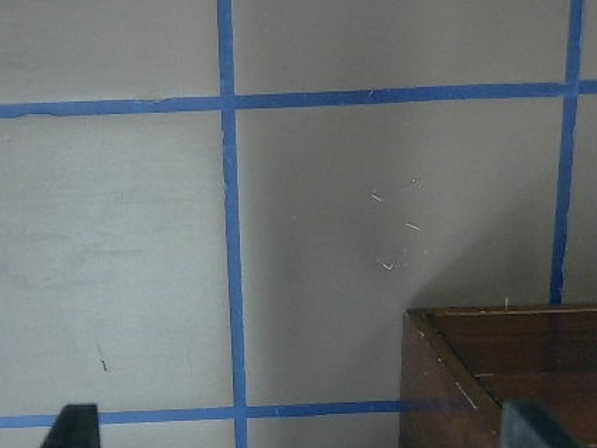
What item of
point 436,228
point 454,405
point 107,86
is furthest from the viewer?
point 436,228

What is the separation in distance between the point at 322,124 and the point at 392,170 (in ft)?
0.20

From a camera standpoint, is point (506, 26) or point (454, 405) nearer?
point (454, 405)

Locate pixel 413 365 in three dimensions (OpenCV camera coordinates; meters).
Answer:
(0.082, 0.102, 0.484)

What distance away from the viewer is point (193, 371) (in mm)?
498

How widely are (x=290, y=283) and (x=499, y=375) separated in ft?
0.52

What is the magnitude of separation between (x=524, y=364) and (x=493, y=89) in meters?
0.19

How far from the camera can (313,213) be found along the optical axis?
0.48 meters

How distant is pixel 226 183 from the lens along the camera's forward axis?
1.563 feet

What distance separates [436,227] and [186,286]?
0.621ft

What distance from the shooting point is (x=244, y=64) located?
46.4 centimetres

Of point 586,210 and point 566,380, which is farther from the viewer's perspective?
point 586,210

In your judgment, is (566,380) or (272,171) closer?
(566,380)

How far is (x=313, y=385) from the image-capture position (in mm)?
507

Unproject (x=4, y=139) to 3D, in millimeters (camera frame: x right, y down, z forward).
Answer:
(-210, -61, 458)

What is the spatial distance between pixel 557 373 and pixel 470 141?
0.553ft

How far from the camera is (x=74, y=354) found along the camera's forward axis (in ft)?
1.60

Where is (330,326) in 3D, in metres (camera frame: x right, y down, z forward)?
(0.024, 0.077, 0.500)

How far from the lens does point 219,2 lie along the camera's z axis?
17.95 inches

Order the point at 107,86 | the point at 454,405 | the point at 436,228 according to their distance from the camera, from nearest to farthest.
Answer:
the point at 454,405 → the point at 107,86 → the point at 436,228

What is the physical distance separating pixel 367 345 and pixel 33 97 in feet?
1.00

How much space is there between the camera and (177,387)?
49.9 centimetres

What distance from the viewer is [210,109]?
467mm
